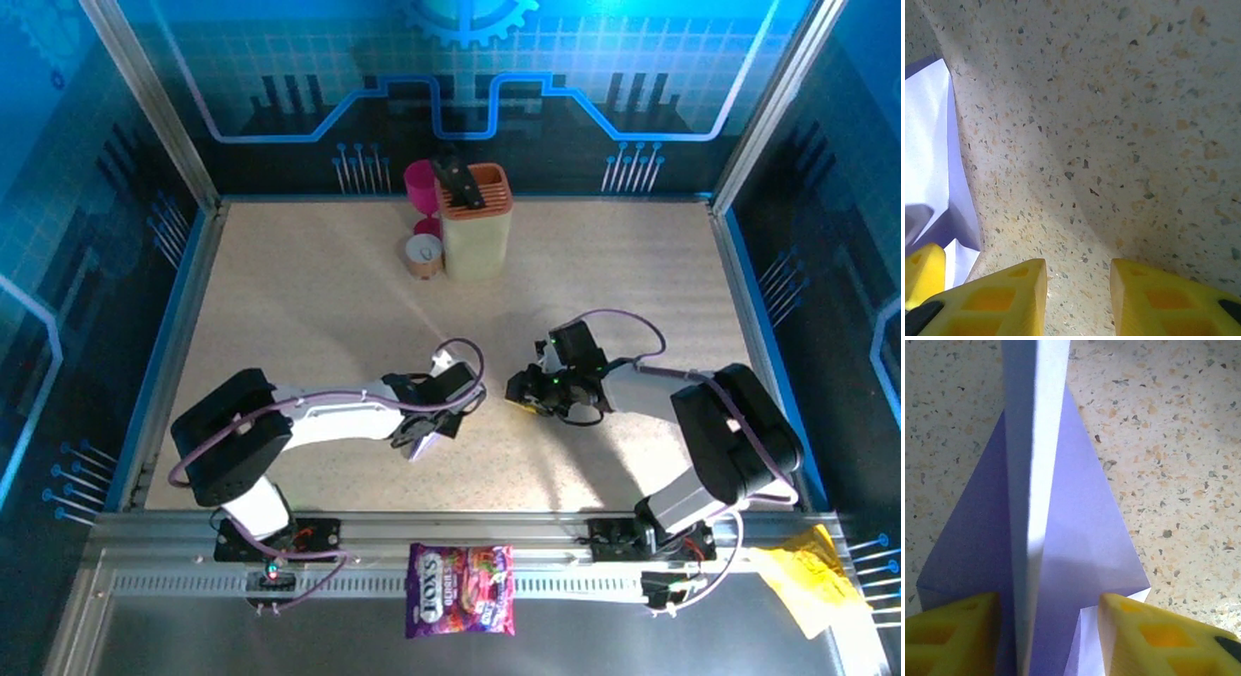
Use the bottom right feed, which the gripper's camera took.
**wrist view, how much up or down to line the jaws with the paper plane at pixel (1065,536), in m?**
Up: 0.017 meters

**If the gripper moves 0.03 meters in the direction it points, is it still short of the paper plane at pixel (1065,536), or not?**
Nope

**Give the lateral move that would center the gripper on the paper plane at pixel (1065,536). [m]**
Right: 0.006 meters

